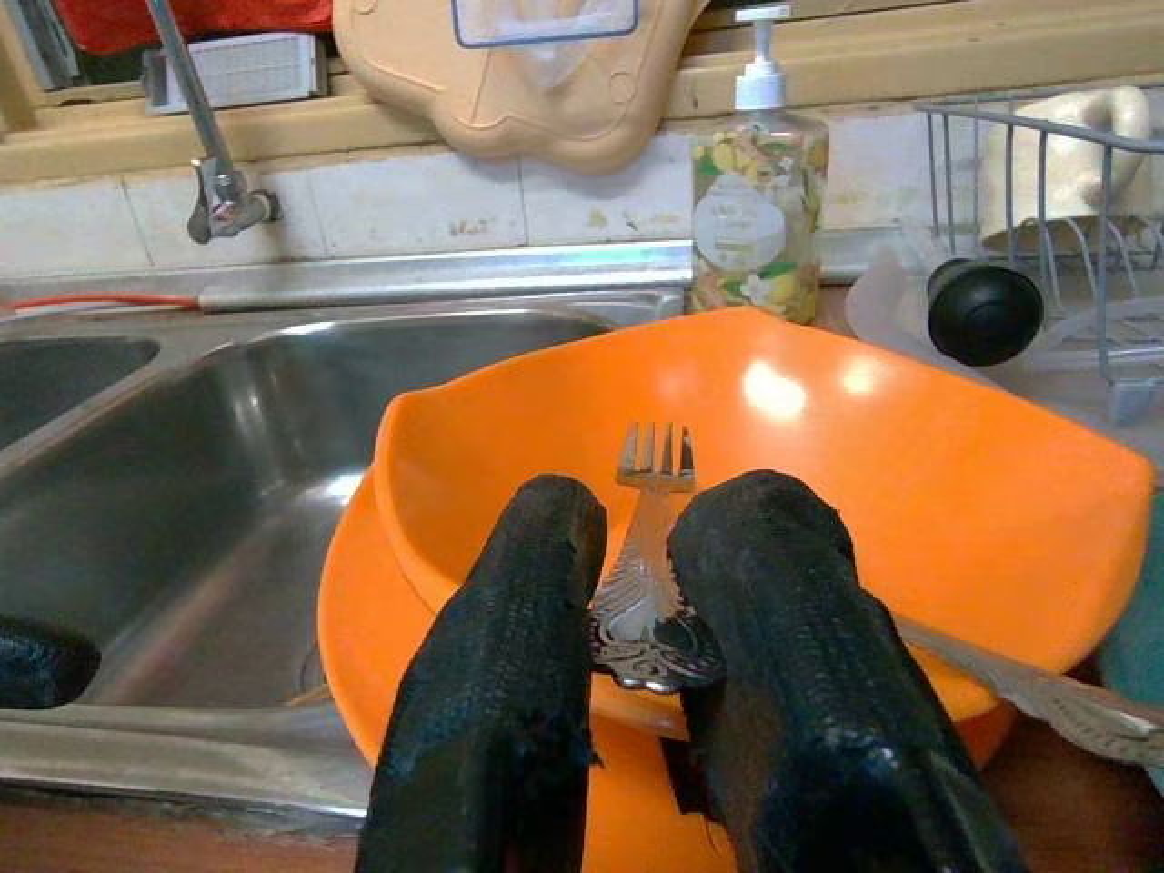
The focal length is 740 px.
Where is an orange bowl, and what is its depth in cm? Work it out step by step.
Position in the image: (995, 517)
Endpoints: (378, 438), (1148, 513)
Size in pixels = sqrt((1148 - 378)**2 + (513 - 438)**2) = 774 px
Actual size ~ 19.4 cm
Distance from the camera = focal length * actual size / size in pixels = 740 * 19.4 / 774 = 18.5 cm
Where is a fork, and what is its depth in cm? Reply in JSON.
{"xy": [648, 637], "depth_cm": 9.3}
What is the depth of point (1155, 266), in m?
0.41
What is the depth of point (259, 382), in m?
0.55
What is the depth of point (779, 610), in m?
0.07
